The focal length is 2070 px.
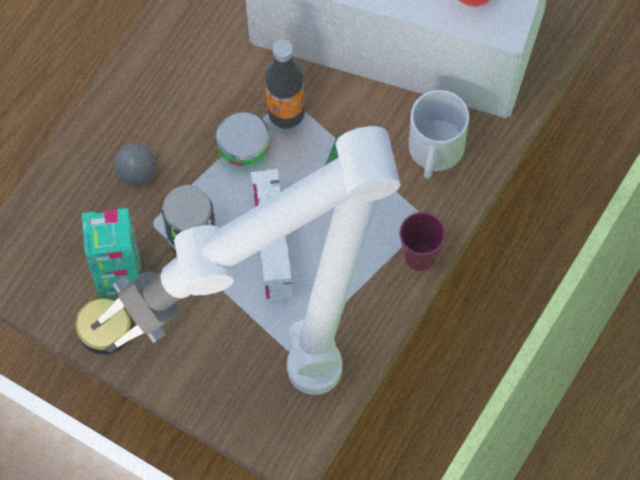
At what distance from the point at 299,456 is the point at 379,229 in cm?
39.3

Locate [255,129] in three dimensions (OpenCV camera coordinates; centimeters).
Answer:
(-10.3, -17.7, 331.5)

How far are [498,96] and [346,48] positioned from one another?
0.836 feet

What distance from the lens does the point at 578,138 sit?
4.000 m

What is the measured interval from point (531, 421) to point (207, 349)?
0.571 metres

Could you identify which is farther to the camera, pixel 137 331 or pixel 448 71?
pixel 448 71

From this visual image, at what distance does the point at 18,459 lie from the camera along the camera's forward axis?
10.597 ft

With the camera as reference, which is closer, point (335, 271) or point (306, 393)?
point (335, 271)

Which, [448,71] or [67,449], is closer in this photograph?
[67,449]

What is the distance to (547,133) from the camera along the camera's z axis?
4.005 metres

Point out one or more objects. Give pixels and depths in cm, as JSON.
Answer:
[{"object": "can", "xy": [104, 332], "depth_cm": 319.3}]

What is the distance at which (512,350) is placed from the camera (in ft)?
12.617

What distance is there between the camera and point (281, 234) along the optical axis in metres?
2.572

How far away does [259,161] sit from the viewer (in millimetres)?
3328

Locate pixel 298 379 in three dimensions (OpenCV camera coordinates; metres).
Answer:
(-0.033, 0.214, 3.163)

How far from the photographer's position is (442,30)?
3.154 m

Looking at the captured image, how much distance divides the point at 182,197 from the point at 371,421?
80.6 centimetres

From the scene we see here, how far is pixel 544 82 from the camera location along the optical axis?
3379mm
